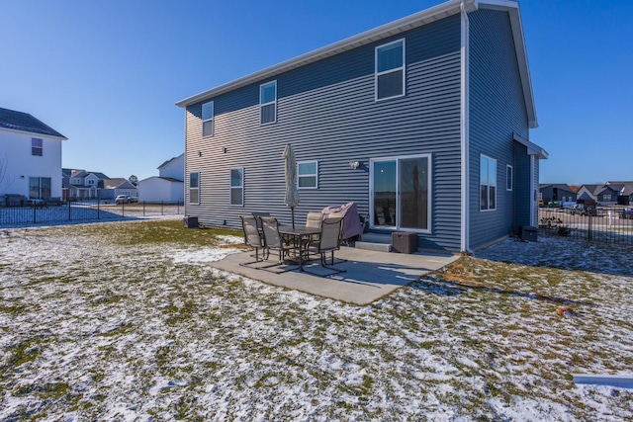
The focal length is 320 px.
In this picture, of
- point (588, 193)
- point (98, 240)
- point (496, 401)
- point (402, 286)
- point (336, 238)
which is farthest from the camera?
point (588, 193)

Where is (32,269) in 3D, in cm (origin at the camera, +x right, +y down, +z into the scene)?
(-544, 112, 603)

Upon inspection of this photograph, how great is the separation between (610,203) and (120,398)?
247 feet

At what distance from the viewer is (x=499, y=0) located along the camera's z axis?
8203mm

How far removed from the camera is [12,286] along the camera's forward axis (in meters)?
4.93

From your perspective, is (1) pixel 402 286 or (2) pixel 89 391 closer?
(2) pixel 89 391

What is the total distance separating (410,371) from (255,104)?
10874mm

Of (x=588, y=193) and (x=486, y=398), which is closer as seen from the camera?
(x=486, y=398)

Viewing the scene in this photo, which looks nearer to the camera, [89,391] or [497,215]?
[89,391]

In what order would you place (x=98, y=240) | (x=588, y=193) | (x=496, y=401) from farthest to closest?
(x=588, y=193)
(x=98, y=240)
(x=496, y=401)

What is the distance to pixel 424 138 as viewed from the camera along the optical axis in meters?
7.66

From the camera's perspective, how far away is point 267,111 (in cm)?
1124

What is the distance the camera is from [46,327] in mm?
3393

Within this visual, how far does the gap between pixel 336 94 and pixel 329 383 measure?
27.6ft

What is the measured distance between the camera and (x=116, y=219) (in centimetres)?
1780

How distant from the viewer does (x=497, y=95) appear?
948 centimetres

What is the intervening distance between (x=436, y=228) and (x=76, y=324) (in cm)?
689

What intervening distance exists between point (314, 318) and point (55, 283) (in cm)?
444

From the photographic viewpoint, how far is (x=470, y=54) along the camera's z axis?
24.3 ft

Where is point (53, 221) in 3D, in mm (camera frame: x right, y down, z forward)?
(-13245, 549, 15906)

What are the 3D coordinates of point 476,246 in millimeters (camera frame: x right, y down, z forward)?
(3963, 883, 7824)

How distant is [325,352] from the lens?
9.45 feet

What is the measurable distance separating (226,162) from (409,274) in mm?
9352
